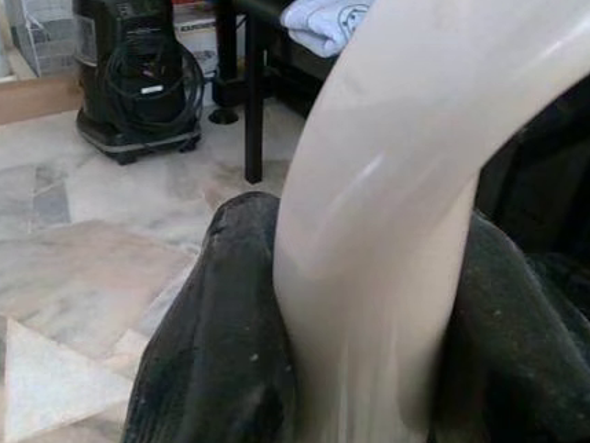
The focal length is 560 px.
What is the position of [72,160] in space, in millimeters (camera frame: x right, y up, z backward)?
(-558, 154, -1378)

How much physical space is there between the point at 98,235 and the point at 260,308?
116.2 cm

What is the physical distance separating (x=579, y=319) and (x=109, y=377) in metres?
0.913

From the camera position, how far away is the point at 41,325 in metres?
0.953

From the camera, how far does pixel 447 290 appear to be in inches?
2.44

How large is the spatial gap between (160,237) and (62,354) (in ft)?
1.076

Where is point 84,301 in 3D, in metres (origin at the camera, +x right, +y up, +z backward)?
(-0.383, -0.146, -1.002)

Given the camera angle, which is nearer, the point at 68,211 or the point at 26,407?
the point at 26,407

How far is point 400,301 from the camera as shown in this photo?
0.059 metres

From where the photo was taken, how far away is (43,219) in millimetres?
1187

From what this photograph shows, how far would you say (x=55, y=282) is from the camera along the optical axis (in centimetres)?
103.5

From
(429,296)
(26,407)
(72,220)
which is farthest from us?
(72,220)

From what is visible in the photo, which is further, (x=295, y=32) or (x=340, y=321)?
(x=295, y=32)

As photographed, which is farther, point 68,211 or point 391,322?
point 68,211

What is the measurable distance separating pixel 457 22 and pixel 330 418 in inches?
1.98

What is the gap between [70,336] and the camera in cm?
93.8

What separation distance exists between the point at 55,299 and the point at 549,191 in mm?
882

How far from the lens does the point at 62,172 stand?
1331mm

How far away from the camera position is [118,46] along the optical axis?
1.222m

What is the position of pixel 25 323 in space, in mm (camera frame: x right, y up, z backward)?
(-469, -178, -954)

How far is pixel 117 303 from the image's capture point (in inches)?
39.50

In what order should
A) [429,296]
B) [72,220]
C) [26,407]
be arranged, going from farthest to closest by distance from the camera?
[72,220], [26,407], [429,296]
